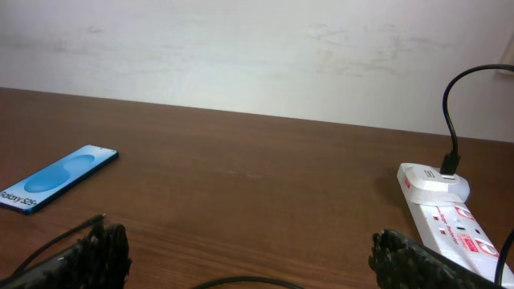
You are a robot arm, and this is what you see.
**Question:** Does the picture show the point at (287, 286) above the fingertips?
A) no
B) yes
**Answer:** A

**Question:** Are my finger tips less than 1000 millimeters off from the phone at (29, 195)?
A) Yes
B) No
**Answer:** A

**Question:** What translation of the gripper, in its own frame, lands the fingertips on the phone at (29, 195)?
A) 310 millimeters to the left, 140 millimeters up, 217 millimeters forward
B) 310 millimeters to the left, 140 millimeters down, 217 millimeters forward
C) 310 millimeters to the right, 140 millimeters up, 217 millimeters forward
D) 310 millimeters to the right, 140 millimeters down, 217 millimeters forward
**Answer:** B

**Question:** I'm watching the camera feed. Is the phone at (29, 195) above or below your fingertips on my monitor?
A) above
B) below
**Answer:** A

